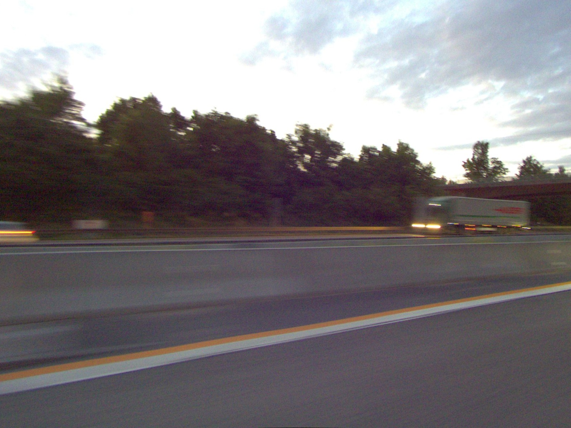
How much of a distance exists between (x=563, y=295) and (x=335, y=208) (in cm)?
3522

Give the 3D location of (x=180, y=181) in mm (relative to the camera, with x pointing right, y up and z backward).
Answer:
(-10168, 3080, -34594)

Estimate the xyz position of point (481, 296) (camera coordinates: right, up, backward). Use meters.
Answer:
(3.74, -1.52, -6.52)

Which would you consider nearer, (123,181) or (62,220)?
(62,220)

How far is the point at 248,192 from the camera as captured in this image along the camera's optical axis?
36822mm

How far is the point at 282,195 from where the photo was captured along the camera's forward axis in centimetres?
4222

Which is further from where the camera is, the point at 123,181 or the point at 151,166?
the point at 151,166

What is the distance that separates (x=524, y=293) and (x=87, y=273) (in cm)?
790

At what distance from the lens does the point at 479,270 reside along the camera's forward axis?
839 centimetres

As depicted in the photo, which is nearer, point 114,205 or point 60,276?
point 60,276

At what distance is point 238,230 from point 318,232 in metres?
10.3

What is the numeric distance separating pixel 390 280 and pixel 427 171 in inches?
2093

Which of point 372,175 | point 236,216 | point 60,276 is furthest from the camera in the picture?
point 372,175

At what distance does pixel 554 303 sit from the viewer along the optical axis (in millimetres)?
6142

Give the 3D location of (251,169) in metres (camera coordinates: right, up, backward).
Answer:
(-3.62, 4.58, -38.31)

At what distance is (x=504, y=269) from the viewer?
8.90 meters

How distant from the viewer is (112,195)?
32.4m

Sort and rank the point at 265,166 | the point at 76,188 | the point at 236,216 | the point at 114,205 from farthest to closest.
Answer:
1. the point at 265,166
2. the point at 236,216
3. the point at 114,205
4. the point at 76,188

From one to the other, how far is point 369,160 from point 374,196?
28.5ft

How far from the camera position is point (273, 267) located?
239 inches

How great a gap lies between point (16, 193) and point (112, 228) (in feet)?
23.5

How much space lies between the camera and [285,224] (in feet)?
124

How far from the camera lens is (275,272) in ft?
19.9
